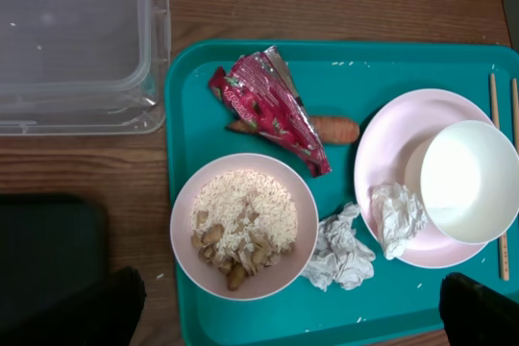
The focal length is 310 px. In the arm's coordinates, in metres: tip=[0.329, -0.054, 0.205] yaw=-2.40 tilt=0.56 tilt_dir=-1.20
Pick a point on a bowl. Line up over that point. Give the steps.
Bowl: pixel (274, 278)
Spot straight below the gripper: (245, 224)
Gap right in the image ≈ 0.025 m
Gap up in the image ≈ -0.046 m
Image right, in the arm's axes = (cos(yaw), sin(yaw)) = (cos(-2.40), sin(-2.40)) = (-0.737, -0.675)
Image up, in the arm's axes = (-sin(yaw), cos(yaw)) = (0.675, -0.737)
Move = gap right * image right + gap up * image up = 0.025 * (-0.737, -0.675) + (-0.046) * (0.675, -0.737) = (-0.049, 0.017) m
New position = tip + move = (0.329, -0.054) + (-0.049, 0.017) = (0.280, -0.037) m
Distance to move = sqrt((-0.049)^2 + 0.017^2) = 0.052 m
Lined up before moving (within 0.02 m)? 0.052 >= 0.02, so no
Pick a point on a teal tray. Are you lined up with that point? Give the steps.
Teal tray: pixel (386, 310)
Spot straight below the gripper: (245, 224)
Gap right in the image ≈ 0.151 m
Gap up in the image ≈ -0.096 m
Image right, in the arm's axes = (cos(yaw), sin(yaw)) = (cos(-2.40), sin(-2.40)) = (-0.737, -0.675)
Image up, in the arm's axes = (-sin(yaw), cos(yaw)) = (0.675, -0.737)
Move = gap right * image right + gap up * image up = 0.151 * (-0.737, -0.675) + (-0.096) * (0.675, -0.737) = (-0.176, -0.031) m
New position = tip + move = (0.329, -0.054) + (-0.176, -0.031) = (0.153, -0.085) m
Distance to move = sqrt((-0.176)^2 + (-0.031)^2) = 0.179 m
Lined up (within 0.02 m)? 0.179 >= 0.02, so no
